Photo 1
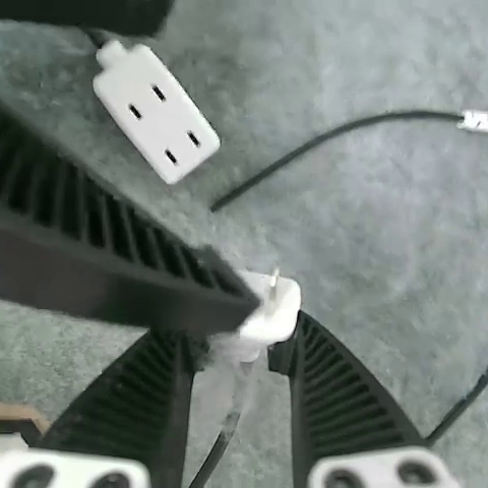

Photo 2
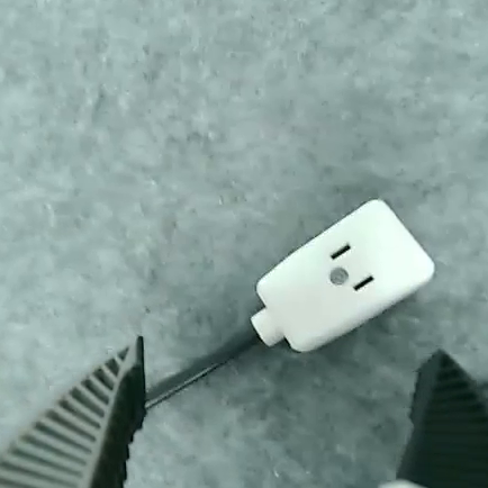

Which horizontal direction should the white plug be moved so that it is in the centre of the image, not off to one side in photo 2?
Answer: left
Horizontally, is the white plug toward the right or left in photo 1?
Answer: left
